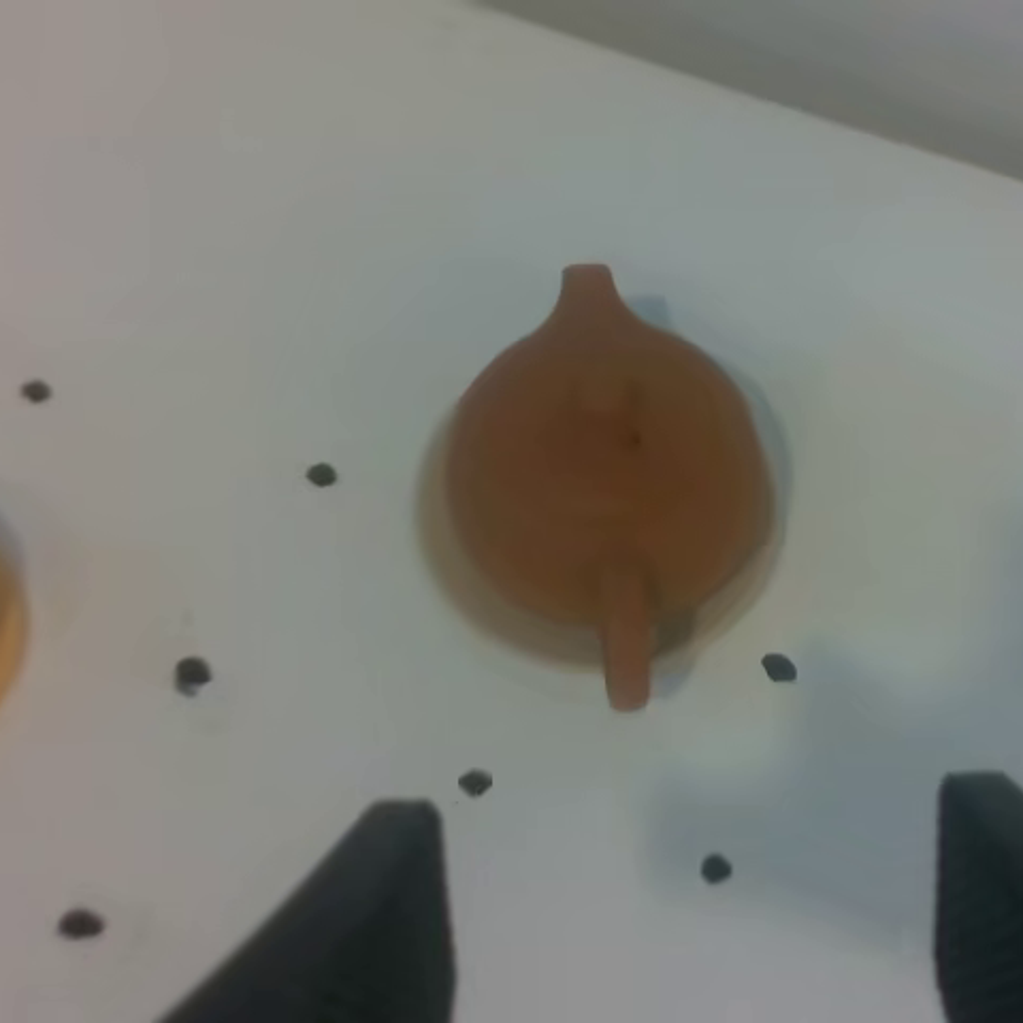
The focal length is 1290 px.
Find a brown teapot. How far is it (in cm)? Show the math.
Position in the image: (608, 474)
Edge pixels: (482, 373), (722, 585)
Span in the image = sqrt((722 - 482)^2 + (585 - 373)^2) = 320 px
True span: about 10.0 cm
Distance = focal length * true span / span in the image = 1290 * 10.0 / 320 = 40.3 cm
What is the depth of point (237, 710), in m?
0.38
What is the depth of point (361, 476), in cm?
41.9
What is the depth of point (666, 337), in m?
0.42
